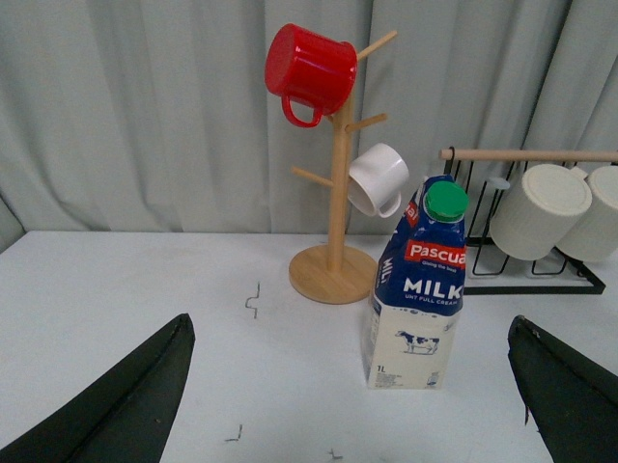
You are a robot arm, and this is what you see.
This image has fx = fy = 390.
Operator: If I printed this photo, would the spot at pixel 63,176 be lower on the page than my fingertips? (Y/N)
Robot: N
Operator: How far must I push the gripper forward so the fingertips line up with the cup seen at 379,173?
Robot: 36.7 cm
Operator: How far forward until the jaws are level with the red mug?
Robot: 30.7 cm
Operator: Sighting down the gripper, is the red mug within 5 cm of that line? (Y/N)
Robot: Y
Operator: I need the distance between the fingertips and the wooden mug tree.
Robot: 42.9 cm
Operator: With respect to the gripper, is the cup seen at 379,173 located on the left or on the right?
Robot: Right
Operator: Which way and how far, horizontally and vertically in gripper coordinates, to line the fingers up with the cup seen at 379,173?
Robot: Right: 7.7 cm, down: 9.7 cm
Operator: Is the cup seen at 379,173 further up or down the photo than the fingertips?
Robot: Up
